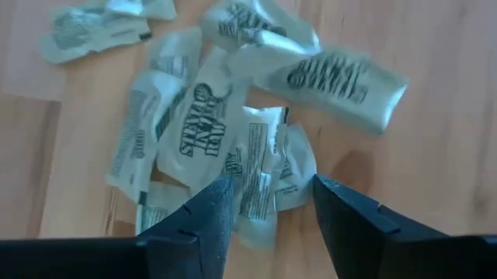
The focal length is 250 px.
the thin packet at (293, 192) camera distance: 10.9cm
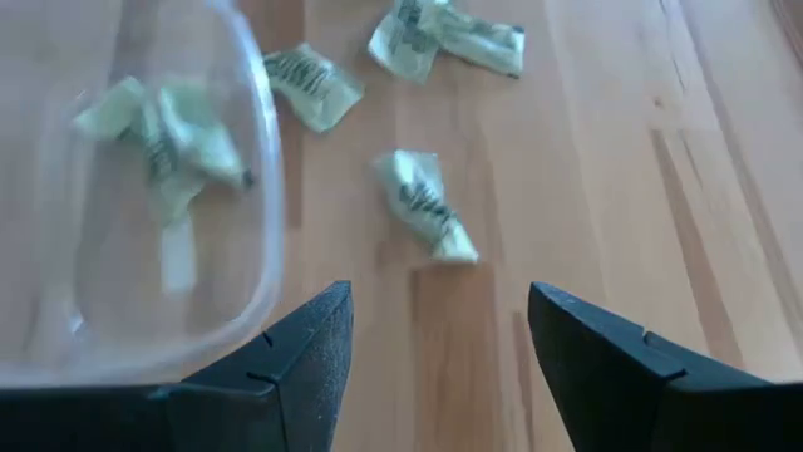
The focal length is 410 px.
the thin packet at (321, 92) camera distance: 19.1cm
